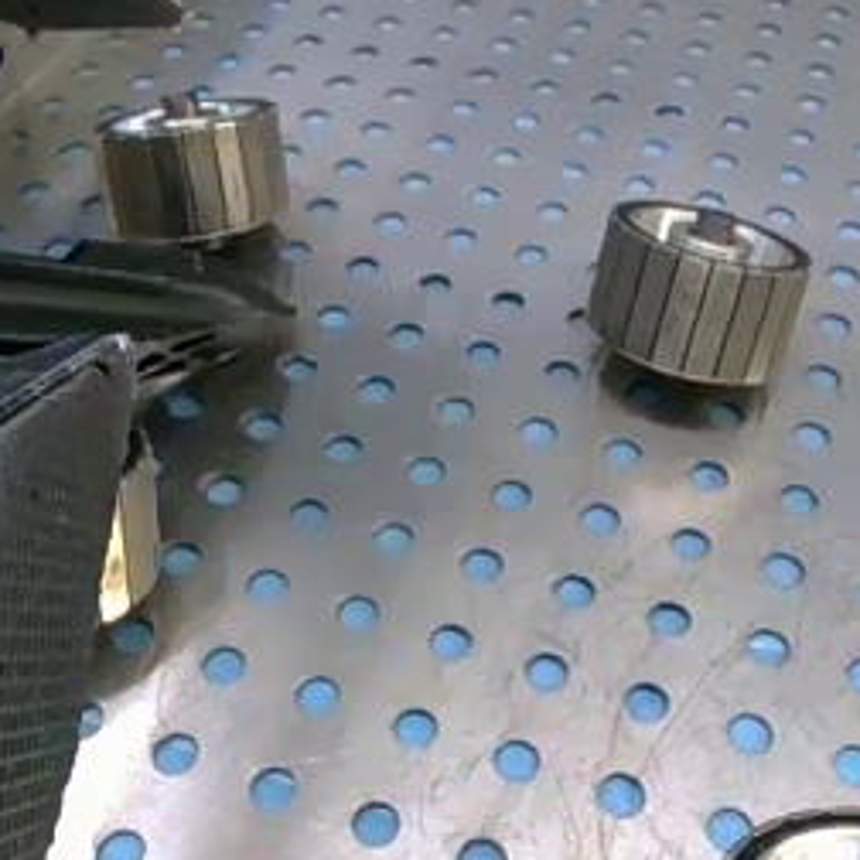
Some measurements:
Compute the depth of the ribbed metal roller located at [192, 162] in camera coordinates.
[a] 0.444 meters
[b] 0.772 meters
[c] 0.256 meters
c
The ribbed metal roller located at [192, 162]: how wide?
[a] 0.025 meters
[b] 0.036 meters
b
